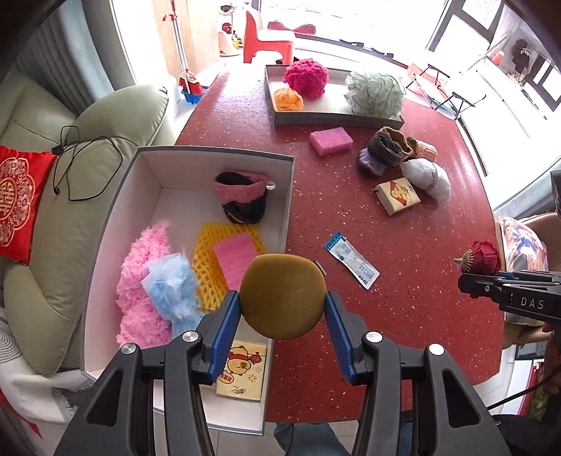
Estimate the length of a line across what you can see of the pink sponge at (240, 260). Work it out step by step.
Physical span ≈ 4.5 cm
Opposite edges: (221, 268), (258, 253)
Apparent span = √((258 - 221)² + (268 - 253)²) = 40 px
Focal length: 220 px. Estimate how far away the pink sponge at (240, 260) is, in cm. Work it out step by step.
Depth = focal length · physical span / apparent span = 220 · 4.5 / 40 = 24.8 cm
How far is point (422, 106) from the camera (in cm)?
47.5
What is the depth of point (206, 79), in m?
1.253
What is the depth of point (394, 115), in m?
0.353
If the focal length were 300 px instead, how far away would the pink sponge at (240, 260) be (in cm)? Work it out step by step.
Depth = focal length · physical span / apparent span = 300 · 4.5 / 40 = 33.8 cm
